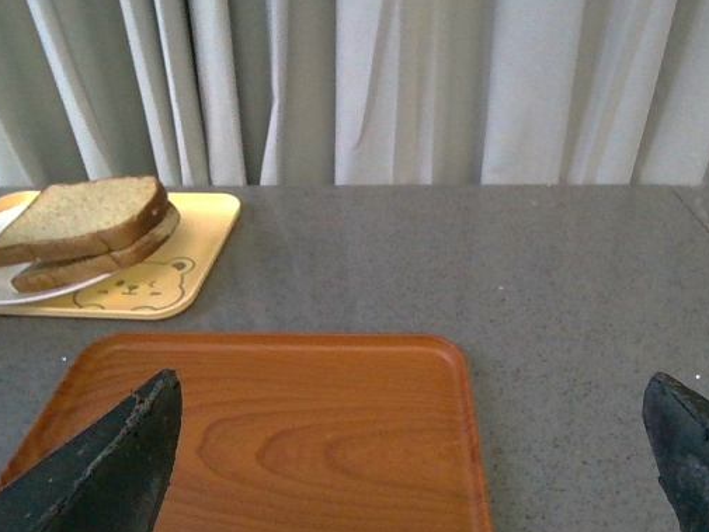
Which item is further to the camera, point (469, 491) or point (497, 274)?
point (497, 274)

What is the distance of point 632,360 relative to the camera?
43.9 cm

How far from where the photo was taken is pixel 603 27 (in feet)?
1.869

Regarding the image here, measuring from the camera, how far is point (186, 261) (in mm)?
571

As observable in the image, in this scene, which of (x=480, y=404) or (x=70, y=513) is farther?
(x=480, y=404)

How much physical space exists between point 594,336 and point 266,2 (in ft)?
1.544

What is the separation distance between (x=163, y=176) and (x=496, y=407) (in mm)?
513

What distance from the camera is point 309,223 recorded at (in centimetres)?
62.7

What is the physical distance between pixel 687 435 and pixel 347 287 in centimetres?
44.7

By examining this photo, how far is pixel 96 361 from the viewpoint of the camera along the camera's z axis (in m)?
0.454

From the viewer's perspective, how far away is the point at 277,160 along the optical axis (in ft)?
2.263

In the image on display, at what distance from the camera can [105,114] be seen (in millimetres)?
689

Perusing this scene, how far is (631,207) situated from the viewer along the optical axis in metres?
0.642

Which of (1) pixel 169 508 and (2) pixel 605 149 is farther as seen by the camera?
(2) pixel 605 149

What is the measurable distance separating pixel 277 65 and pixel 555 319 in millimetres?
400

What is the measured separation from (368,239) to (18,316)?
34.1cm

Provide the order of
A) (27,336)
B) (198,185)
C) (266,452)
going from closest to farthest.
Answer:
(266,452) < (27,336) < (198,185)

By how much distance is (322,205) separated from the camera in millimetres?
660

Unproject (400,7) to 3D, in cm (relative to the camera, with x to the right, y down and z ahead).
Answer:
(4.7, -26.1, 55.9)

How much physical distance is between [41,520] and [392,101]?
0.603 m

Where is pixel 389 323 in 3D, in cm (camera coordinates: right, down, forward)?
(3.1, 5.0, 48.4)

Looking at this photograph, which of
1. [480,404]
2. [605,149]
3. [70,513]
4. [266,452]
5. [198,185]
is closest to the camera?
[70,513]

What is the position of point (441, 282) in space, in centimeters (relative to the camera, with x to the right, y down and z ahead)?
(8.3, 1.6, 53.1)
